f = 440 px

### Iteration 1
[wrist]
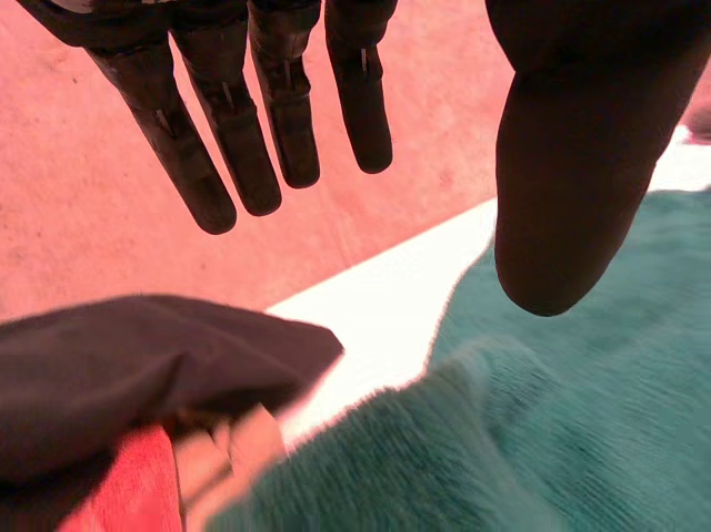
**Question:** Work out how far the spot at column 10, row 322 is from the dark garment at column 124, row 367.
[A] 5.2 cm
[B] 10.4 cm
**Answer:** B


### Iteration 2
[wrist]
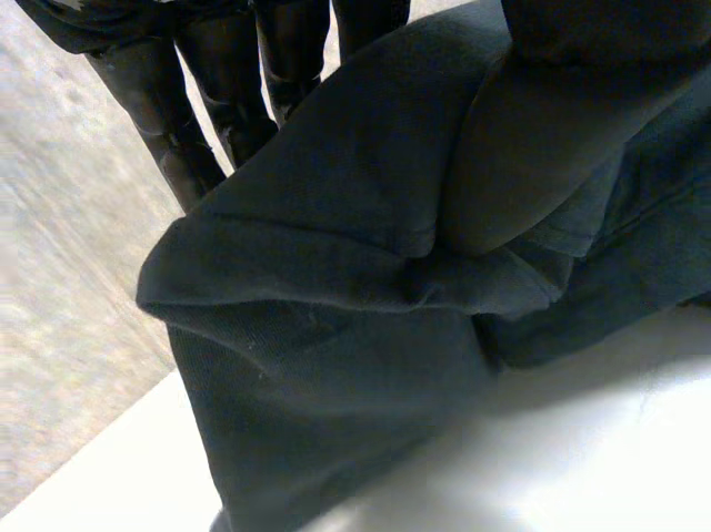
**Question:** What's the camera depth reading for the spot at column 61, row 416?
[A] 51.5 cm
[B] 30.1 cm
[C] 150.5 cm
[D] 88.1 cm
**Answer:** A

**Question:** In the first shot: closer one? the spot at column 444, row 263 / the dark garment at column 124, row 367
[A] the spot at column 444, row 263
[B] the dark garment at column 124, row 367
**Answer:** B

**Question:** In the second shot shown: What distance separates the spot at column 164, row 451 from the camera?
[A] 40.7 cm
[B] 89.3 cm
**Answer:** A


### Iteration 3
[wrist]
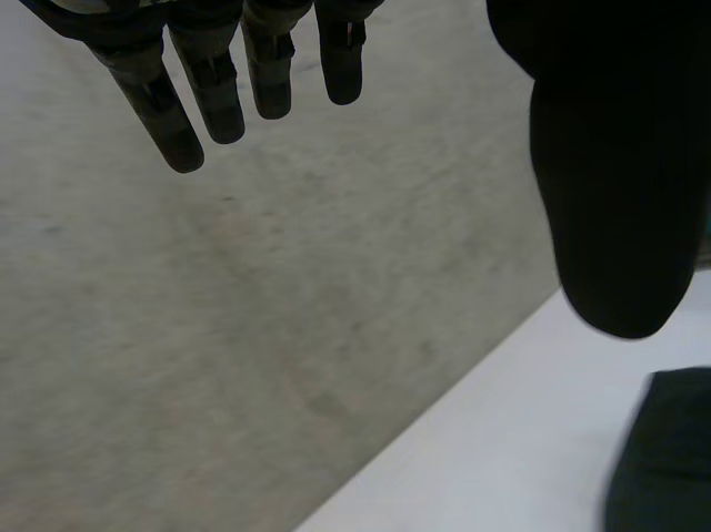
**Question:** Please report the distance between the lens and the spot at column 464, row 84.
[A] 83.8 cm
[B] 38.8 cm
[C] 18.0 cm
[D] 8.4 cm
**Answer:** A


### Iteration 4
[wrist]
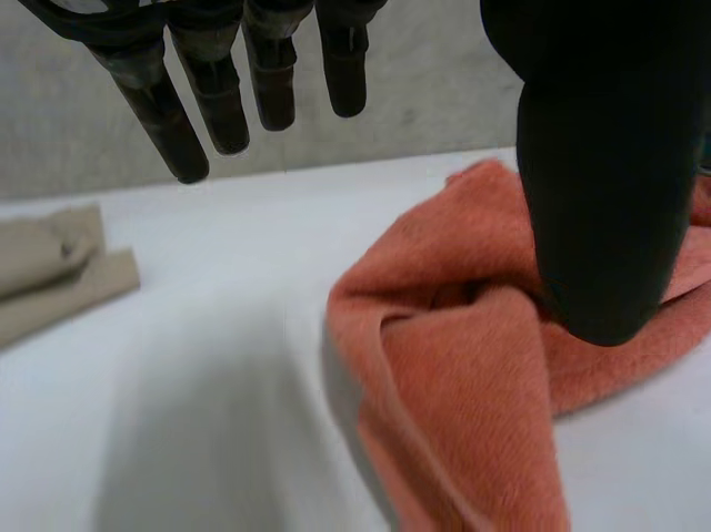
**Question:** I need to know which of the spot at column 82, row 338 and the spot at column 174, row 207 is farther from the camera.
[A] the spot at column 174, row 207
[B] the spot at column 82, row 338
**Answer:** A

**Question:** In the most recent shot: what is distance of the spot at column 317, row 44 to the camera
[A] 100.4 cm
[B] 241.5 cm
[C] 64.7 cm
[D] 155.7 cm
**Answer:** C

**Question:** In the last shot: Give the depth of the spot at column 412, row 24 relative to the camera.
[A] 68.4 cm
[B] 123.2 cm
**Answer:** A

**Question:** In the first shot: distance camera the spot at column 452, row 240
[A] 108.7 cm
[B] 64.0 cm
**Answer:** B

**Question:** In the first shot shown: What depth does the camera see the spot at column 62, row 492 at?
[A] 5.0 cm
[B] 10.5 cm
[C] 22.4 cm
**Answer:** C

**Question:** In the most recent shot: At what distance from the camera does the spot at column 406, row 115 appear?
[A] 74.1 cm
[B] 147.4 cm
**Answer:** A

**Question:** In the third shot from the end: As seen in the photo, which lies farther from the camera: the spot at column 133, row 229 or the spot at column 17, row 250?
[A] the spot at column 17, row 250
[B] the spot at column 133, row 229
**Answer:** B

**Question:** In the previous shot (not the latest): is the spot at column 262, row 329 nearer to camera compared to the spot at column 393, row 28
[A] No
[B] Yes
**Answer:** B

